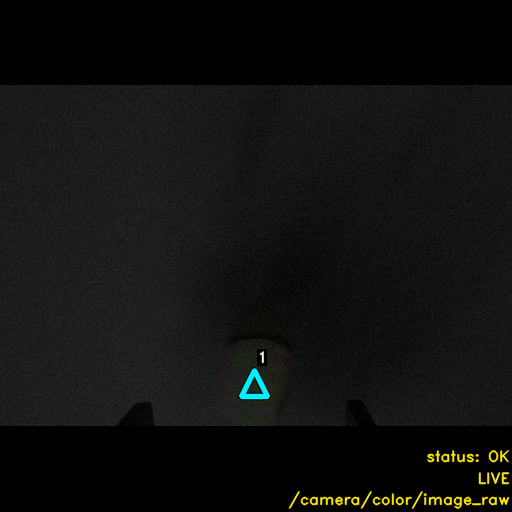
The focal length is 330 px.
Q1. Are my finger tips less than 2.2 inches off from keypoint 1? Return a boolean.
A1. false

